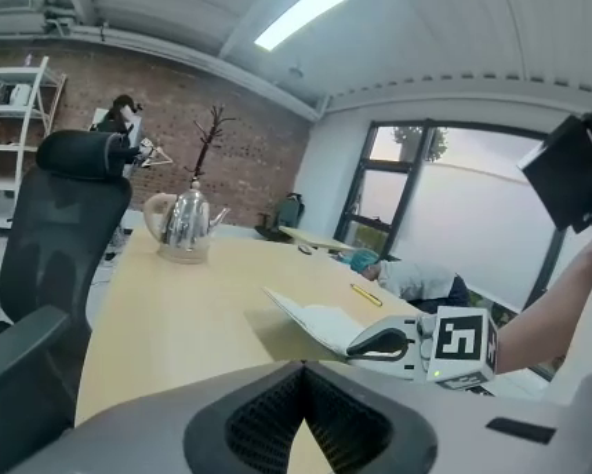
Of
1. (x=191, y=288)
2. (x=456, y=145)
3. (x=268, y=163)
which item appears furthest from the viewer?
(x=268, y=163)

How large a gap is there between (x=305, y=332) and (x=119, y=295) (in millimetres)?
398

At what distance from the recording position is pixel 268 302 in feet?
1.66

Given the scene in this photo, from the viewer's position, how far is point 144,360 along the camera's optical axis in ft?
0.74

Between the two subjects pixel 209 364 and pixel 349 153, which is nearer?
pixel 209 364

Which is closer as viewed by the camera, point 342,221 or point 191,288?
point 191,288

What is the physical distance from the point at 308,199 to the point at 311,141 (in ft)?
3.92

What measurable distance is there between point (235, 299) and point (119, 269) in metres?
0.31

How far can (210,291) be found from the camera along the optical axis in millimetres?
474

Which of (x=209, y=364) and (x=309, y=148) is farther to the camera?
(x=309, y=148)

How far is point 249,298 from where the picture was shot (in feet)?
1.64

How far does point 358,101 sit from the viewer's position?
299.9 centimetres

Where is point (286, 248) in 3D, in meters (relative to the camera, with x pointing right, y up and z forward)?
(-0.053, -0.063, 1.132)

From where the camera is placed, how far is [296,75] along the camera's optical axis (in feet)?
7.66

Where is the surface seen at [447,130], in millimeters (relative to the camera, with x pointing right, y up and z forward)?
(1916, 1419, 2206)

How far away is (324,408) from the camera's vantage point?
77 mm

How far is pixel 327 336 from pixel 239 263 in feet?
1.39

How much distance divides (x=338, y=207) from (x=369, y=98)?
1.78 metres

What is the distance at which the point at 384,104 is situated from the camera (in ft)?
9.02

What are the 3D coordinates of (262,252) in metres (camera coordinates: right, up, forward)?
(-0.148, -0.070, 0.921)

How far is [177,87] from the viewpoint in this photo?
2.49 metres

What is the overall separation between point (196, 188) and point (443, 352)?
69.2 centimetres

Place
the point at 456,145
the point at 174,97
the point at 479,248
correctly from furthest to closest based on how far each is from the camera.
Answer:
1. the point at 174,97
2. the point at 456,145
3. the point at 479,248
